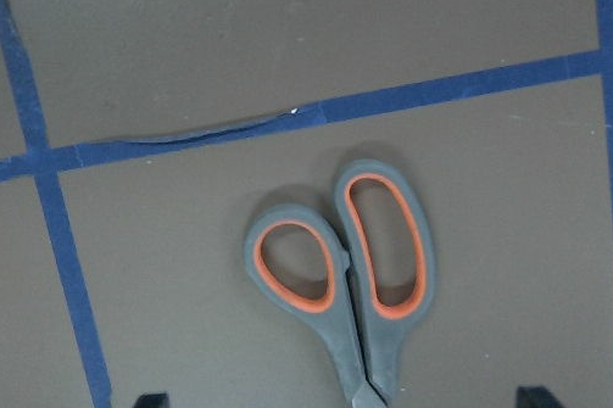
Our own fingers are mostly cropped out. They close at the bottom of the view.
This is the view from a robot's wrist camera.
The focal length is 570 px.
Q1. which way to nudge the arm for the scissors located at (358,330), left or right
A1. Right!

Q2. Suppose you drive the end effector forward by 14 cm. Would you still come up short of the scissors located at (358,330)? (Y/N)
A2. N

